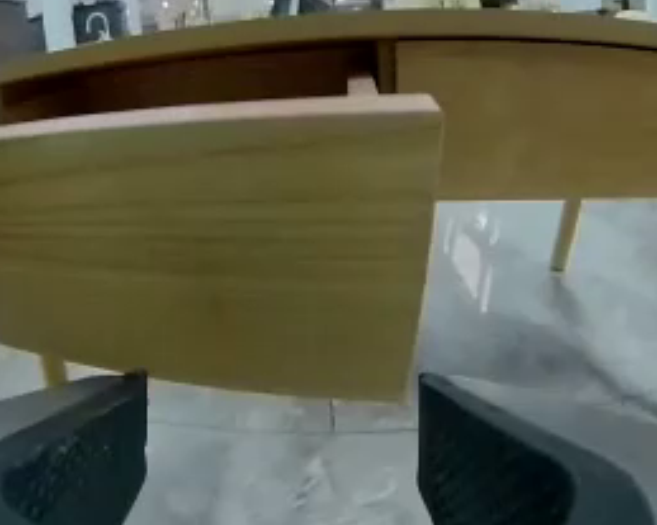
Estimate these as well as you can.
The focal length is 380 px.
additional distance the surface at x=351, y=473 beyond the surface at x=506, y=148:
6.7 inches
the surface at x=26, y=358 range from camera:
21.6 inches
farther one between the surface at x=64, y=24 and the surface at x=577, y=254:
the surface at x=64, y=24
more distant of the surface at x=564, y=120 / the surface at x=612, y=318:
the surface at x=612, y=318
